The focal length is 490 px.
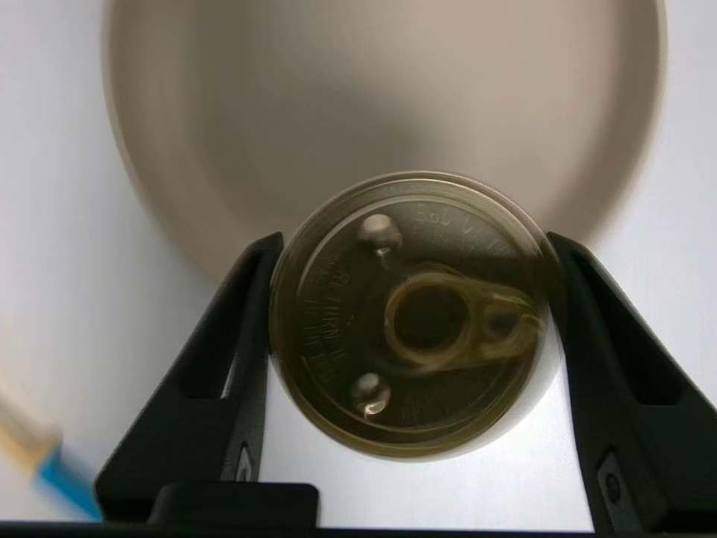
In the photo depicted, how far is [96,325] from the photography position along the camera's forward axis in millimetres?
235

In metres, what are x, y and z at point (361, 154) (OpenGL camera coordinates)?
(0.001, 0.051, -0.218)

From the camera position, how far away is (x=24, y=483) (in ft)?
0.804

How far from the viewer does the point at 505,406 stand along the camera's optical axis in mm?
115

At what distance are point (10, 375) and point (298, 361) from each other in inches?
7.84

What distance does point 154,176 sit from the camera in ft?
0.685

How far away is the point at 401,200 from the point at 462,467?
0.177m

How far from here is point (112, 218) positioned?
0.749 ft

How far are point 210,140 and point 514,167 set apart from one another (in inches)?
5.33

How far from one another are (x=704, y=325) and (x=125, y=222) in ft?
0.925

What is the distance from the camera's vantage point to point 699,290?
23.0cm

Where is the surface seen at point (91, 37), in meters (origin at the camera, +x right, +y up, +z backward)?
(-0.119, 0.103, -0.218)

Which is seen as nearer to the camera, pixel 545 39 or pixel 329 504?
pixel 545 39

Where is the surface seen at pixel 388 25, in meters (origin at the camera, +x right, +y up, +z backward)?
(0.013, 0.105, -0.211)

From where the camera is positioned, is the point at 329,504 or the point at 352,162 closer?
the point at 352,162

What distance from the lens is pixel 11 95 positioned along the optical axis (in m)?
0.222

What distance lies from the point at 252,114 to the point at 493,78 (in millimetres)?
107

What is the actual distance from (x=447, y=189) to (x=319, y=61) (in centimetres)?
12.8

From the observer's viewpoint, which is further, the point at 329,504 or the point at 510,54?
the point at 329,504

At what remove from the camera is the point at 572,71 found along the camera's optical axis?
20.6 centimetres

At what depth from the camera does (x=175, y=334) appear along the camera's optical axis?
0.235 m
